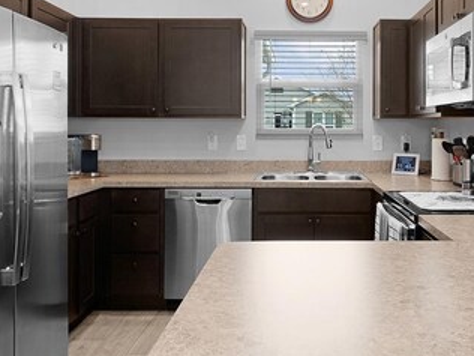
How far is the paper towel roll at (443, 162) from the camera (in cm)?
355.5
